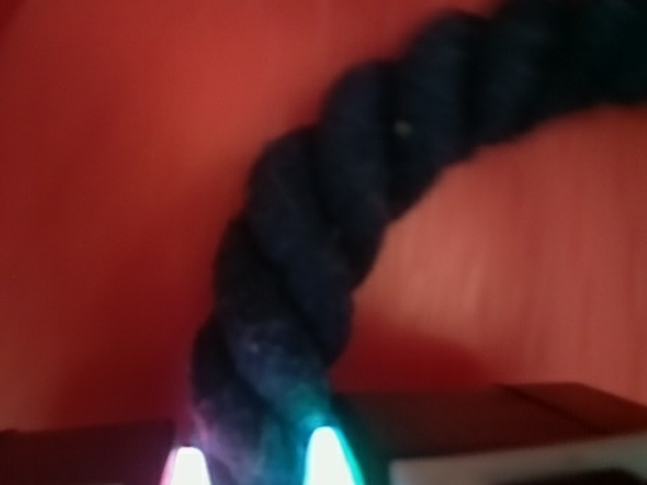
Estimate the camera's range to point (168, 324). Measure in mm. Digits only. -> 67
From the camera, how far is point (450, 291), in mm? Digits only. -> 74
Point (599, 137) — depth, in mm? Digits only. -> 76
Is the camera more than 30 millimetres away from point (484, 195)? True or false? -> True.
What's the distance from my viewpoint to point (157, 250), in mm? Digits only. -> 67
